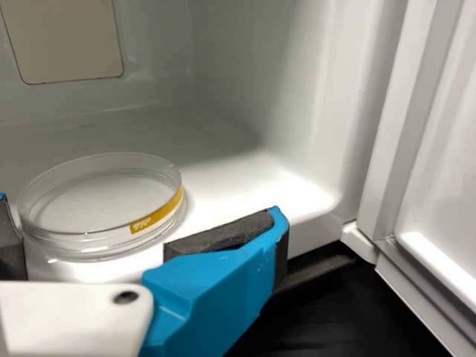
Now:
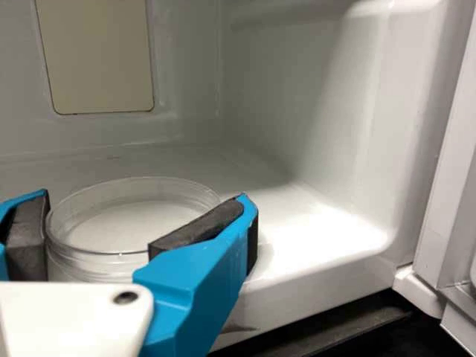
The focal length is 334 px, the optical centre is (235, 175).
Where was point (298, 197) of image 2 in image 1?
[262, 163]
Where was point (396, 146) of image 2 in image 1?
[342, 121]
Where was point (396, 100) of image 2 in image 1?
[343, 79]
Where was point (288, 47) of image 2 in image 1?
[252, 18]
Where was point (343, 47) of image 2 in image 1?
[300, 25]
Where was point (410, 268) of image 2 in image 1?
[354, 223]
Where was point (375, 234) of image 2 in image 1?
[326, 196]
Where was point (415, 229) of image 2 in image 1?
[358, 191]
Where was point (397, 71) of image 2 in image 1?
[344, 53]
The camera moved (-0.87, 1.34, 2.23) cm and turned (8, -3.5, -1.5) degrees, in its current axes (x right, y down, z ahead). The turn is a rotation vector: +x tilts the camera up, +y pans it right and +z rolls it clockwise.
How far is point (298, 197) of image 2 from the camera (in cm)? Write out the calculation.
Match in image 1: (262, 163)
Lens distortion: small
Corrected for the turn = (262, 163) rotated by (-8, 3.5, 1.5) degrees = (283, 211)
Shift in x = 283 - 298 = -15 px
Pixels from centre = 283 - 235 = 48 px
Depth = (focal length × move right - pixels from centre × move ahead) / shift = (334 × (-0.87) - 48 × 2.23) / (-15) = (-290.58 - 107.04) / (-15) = -397.62 / (-15) = 26.5 cm
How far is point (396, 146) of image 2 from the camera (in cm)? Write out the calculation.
Match in image 1: (342, 121)
Lens distortion: small
Corrected for the turn = (342, 121) rotated by (-8, 3.5, 1.5) degrees = (364, 171)
Shift in x = 364 - 396 = -32 px
Pixels from centre = 364 - 235 = 129 px
Depth = (focal length × move right - pixels from centre × move ahead) / shift = (334 × (-0.87) - 129 × 2.23) / (-32) = (-290.58 - 287.67) / (-32) = -578.25 / (-32) = 18.1 cm
